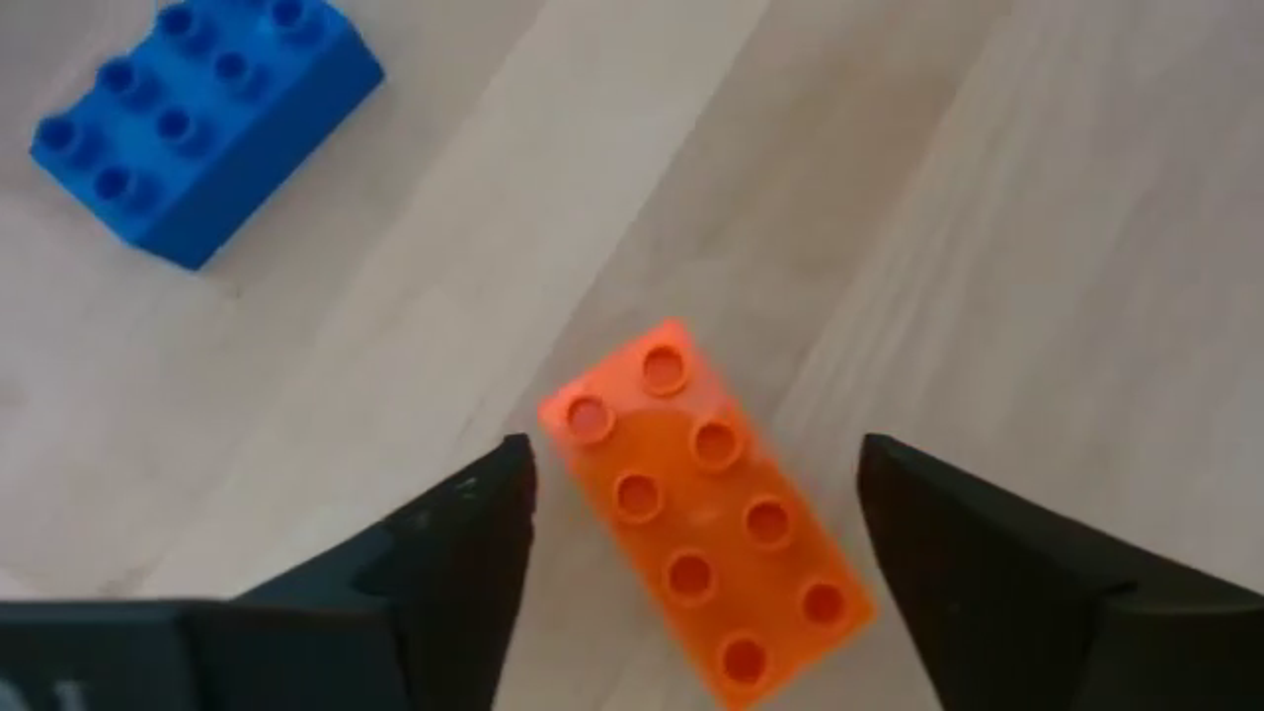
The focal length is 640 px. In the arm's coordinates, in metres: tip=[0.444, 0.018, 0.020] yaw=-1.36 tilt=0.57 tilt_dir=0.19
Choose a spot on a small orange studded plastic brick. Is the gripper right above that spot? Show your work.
Small orange studded plastic brick: at (731, 550)
Where the gripper would land: (695, 474)
Gap right in the image ≈ 0.006 m
Gap up in the image ≈ -0.012 m
Image right, in the arm's axes = (cos(yaw), sin(yaw)) = (cos(-1.36), sin(-1.36)) = (0.209, -0.978)
Image up, in the arm's axes = (-sin(yaw), cos(yaw)) = (0.978, 0.209)
Move = gap right · image right + gap up · image up = 0.006 · (0.209, -0.978) + (-0.012) · (0.978, 0.209) = (-0.010, -0.008) m
Target = tip + move = (0.444, 0.018) + (-0.010, -0.008) = (0.434, 0.010) m
Distance to move = √((-0.010)² + (-0.008)²) = 0.013 m
Lined up (within 0.02 m)? 0.013 < 0.02, so yes
